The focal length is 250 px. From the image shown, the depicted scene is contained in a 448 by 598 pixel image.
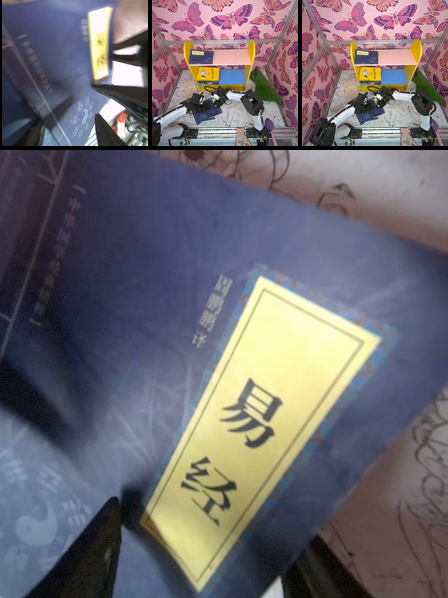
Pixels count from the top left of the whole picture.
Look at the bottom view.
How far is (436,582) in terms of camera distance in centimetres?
8.7

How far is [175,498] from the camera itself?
0.083 metres

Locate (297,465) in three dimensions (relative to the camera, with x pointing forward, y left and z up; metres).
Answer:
(0.068, -0.019, -0.022)

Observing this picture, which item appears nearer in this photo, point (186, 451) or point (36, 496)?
point (186, 451)

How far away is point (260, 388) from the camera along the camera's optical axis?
70 mm

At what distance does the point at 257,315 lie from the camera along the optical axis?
0.068 meters

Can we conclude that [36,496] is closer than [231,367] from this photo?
No

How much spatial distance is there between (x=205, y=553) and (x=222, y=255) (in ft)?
0.279

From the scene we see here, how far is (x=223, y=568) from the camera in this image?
3.10 inches

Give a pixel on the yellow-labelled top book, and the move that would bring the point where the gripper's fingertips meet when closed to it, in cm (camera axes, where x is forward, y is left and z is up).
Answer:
(269, 402), offset (-2.5, -2.4, 4.1)

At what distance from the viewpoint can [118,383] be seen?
0.086 meters

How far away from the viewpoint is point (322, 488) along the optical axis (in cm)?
6.7

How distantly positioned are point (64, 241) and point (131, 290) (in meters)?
0.032

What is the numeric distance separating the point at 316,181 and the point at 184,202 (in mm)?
46

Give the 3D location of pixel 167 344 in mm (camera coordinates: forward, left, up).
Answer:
(78, 19, 9)

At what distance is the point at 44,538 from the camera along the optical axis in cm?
10.3

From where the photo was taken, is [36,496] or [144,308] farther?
[36,496]

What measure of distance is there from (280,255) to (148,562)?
0.339 feet
